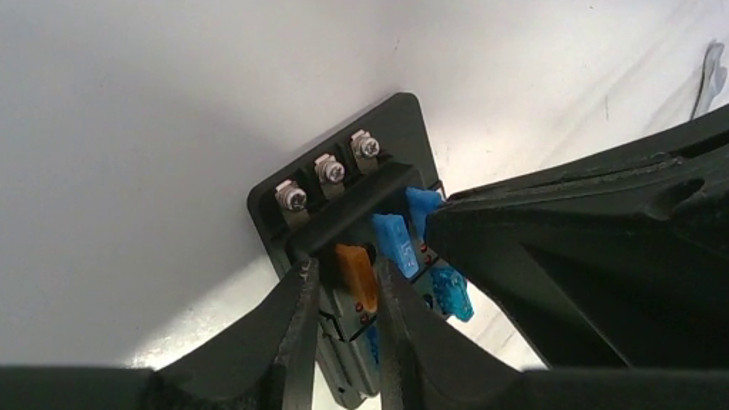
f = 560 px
How far in front of the end effector tip, along its axis, is the blue fuse at 396,246?
9 millimeters

The blue fuse at 396,246 sits on which side of the fingers, left or right?
Right

